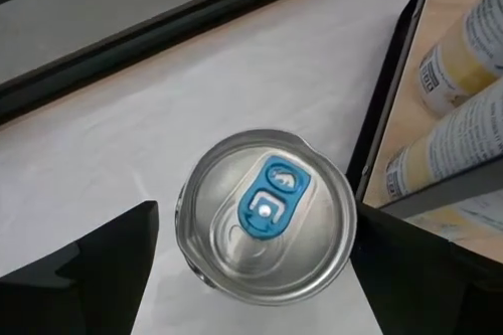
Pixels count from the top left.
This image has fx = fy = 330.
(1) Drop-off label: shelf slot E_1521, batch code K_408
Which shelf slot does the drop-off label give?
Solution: The label gives shelf slot E_1521.
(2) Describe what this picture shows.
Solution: Seen from above, a silver-topped can with a blue pull tab sits between two black gripper jaws over a white surface, with white and yellow printed containers off to the right.
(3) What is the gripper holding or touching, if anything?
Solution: Possibly a silver-topped can between its jaws
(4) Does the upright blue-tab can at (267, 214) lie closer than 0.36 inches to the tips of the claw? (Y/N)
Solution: N
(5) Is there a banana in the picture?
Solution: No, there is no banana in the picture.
